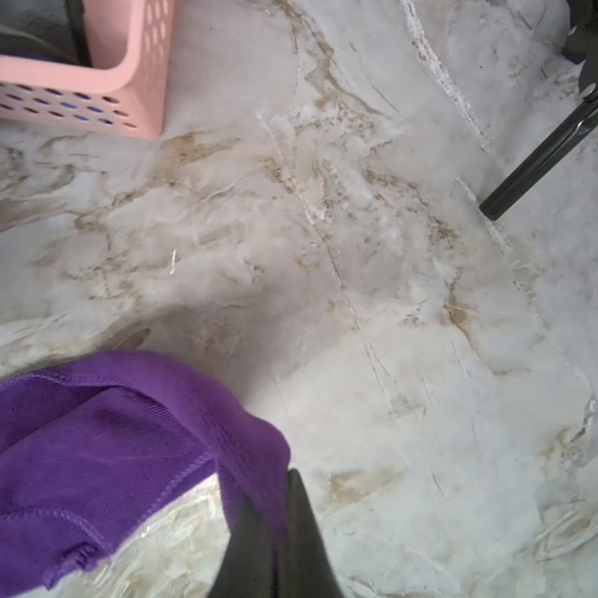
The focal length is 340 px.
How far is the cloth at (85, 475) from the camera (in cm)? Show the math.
Real span ≈ 12.4 cm
Edge pixels: (61, 365), (103, 556)
Span in pixels = √((103 - 61)² + (556 - 365)²) = 196 px
Depth = focal length × real span / span in pixels = 340 × 12.4 / 196 = 21.5 cm
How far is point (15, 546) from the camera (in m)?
0.222
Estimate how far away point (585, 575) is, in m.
0.265
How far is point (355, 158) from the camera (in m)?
0.250
